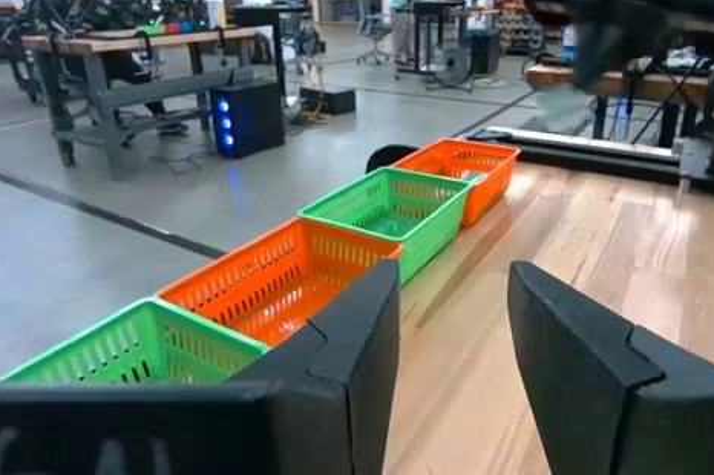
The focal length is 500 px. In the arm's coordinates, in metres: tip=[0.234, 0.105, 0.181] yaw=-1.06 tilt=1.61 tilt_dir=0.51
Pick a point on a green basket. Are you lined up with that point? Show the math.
Green basket: at (153, 345)
Spot straight below the gripper: below the picture
Gap right in the picture: about -0.180 m
Gap up in the picture: about 0.179 m
Picture right, in the arm's axes = (cos(yaw), sin(yaw)) = (cos(-1.06), sin(-1.06)) = (0.489, -0.872)
Picture up, in the arm's axes = (-sin(yaw), cos(yaw)) = (0.872, 0.489)
Move = gap right * picture right + gap up * picture up = -0.180 * (0.489, -0.872) + 0.179 * (0.872, 0.489) = (0.068, 0.244) m
New position = tip + move = (0.234, 0.105) + (0.068, 0.244) = (0.302, 0.349) m
Length of the move = sqrt(0.068^2 + 0.244^2) = 0.253 m
Lined up (within 0.02 m)? 0.253 >= 0.02, so no
